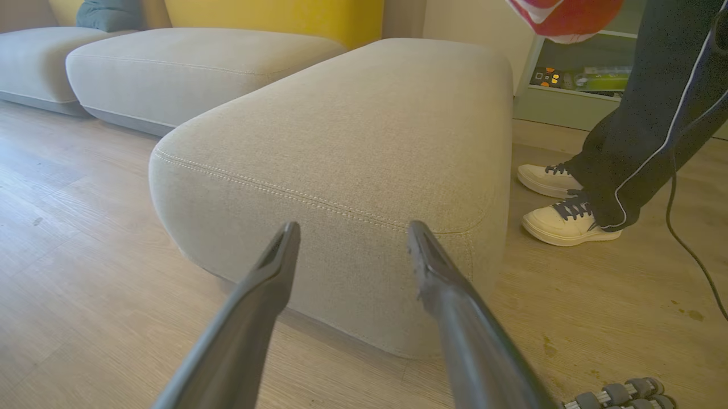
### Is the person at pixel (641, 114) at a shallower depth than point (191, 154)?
no

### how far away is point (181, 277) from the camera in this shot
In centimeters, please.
approximately 62.7cm

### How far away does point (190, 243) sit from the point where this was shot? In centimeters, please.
approximately 47.7cm

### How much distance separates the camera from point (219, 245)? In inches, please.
approximately 17.0in

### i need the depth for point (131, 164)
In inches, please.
approximately 38.2in

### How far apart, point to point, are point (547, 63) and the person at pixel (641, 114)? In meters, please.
approximately 0.853m

